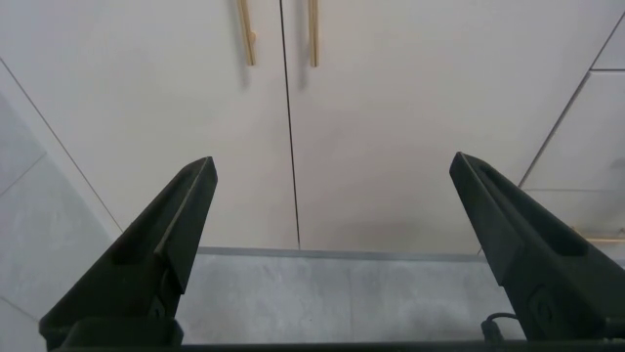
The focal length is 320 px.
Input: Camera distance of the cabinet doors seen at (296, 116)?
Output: 45.0 centimetres
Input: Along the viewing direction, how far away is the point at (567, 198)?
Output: 57.5 centimetres
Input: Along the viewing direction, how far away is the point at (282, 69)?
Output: 40.2 centimetres
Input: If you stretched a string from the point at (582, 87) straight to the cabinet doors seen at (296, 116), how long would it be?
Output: 38.5 centimetres
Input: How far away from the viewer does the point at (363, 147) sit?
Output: 48.9 centimetres
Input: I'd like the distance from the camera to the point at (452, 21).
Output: 36.3 centimetres
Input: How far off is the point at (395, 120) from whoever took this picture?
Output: 45.6 centimetres
